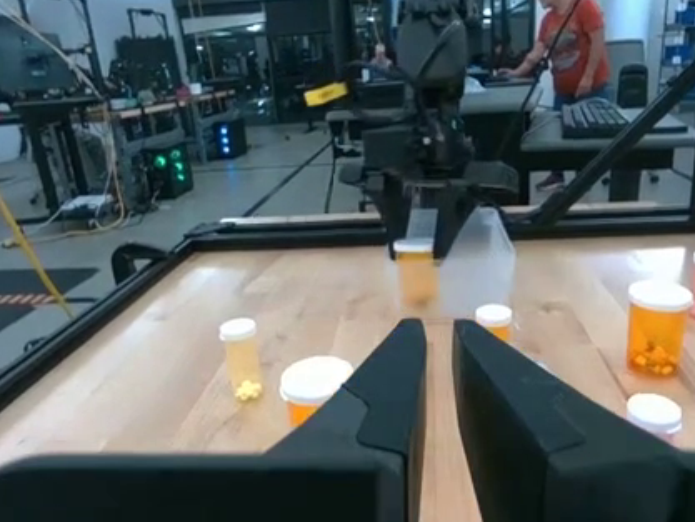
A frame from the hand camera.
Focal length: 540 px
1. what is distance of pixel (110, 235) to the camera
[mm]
Approximately 3929 mm
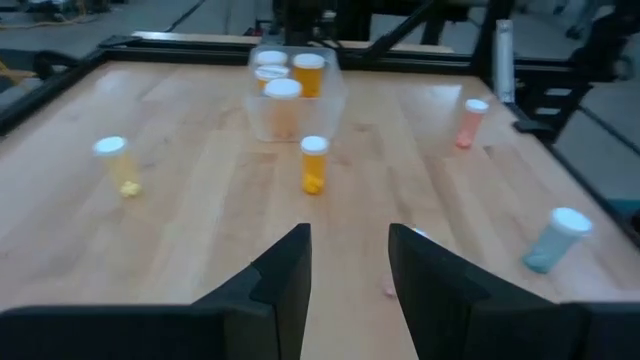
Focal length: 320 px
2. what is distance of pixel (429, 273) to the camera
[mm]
Approximately 75 mm
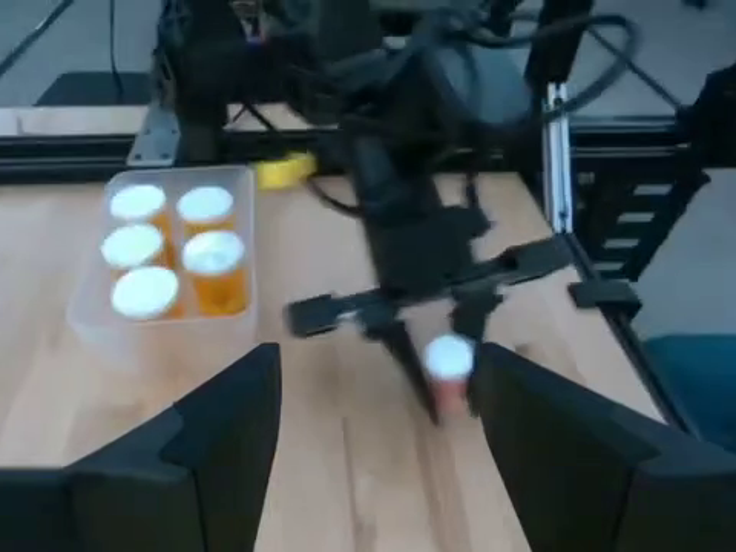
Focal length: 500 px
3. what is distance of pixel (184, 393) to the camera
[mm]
Approximately 349 mm
